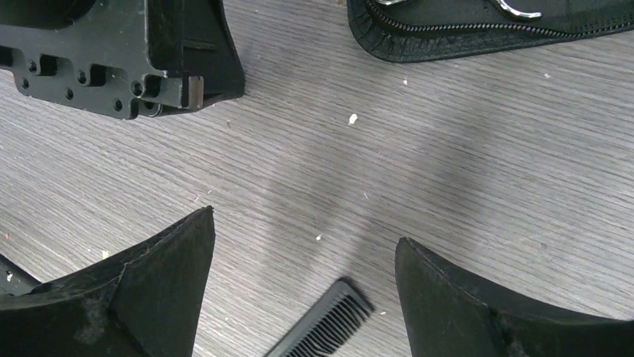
Which way is the long thin black comb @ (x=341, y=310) from the fingertips, left or right, and how far? Answer: right 2.0 cm
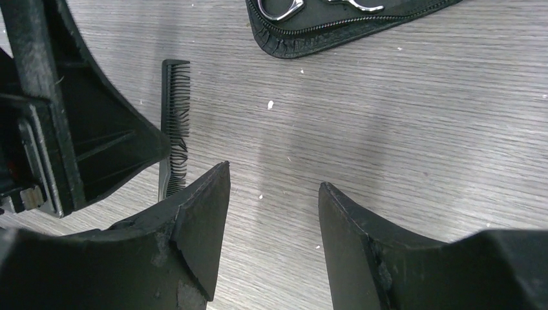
Which way is the long thin black comb from the fingertips, left or right, and how far? Answer: left 7.2 cm
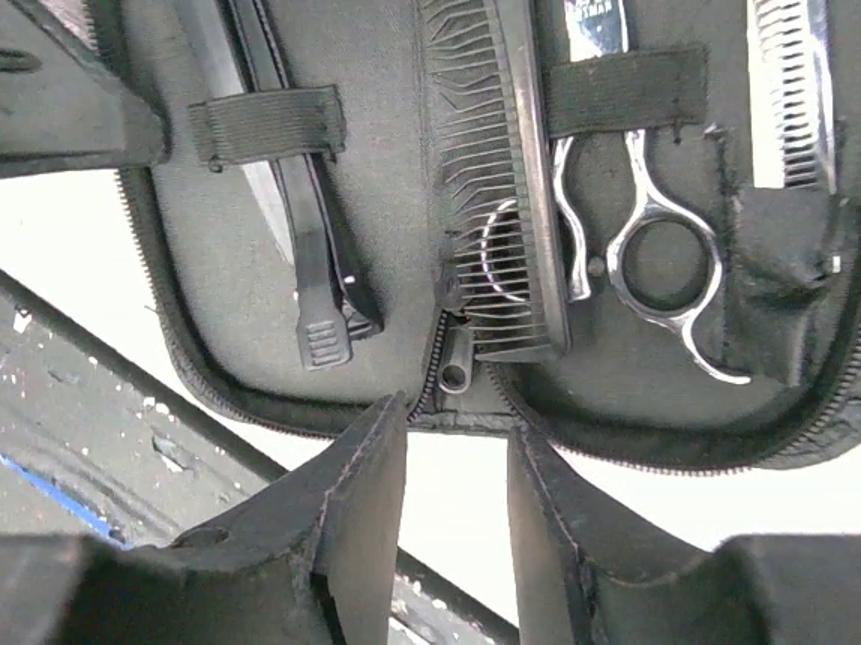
Which way is the plain scissors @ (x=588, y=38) from the fingertips, left or right, and how far? Answer: right 3.1 cm
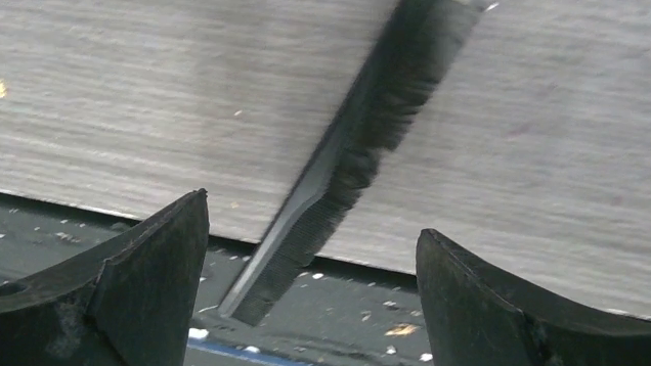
Which way is the long thin black comb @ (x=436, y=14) from the fingertips, left or right, and how far? Answer: right 4.1 cm
